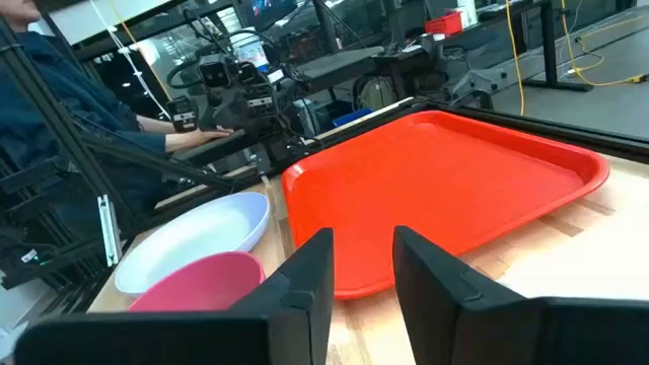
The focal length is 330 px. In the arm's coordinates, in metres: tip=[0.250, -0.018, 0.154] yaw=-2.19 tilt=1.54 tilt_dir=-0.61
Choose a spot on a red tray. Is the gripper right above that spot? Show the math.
Red tray: at (444, 173)
Spot straight below the gripper: below the picture
Offset right in the picture ≈ 0.106 m
Offset up in the picture ≈ 0.361 m
Picture right, in the arm's axes = (cos(yaw), sin(yaw)) = (cos(-2.19), sin(-2.19)) = (-0.580, -0.814)
Picture up, in the arm's axes = (-sin(yaw), cos(yaw)) = (0.814, -0.580)
Move = offset right × picture right + offset up × picture up = 0.106 × (-0.580, -0.814) + 0.361 × (0.814, -0.580) = (0.232, -0.296) m
Target = tip + move = (0.250, -0.018) + (0.232, -0.296) = (0.482, -0.314) m
Distance to move = √(0.232² + (-0.296)²) = 0.376 m
Lined up (within 0.02 m)? 0.376 ≥ 0.02, so no
